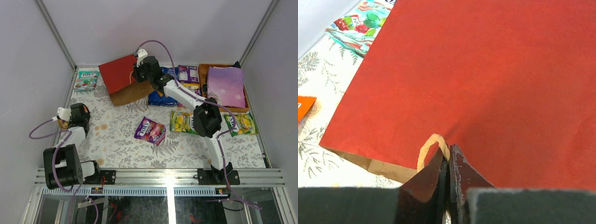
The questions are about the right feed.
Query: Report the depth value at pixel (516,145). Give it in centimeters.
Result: 20.5 centimeters
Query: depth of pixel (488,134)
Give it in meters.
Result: 0.214 meters
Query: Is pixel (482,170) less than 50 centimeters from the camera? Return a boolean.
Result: True
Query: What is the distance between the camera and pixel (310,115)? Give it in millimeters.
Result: 422 millimeters
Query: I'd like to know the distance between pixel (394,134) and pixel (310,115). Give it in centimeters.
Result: 27.8 centimeters
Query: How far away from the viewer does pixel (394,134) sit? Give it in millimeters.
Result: 227 millimeters
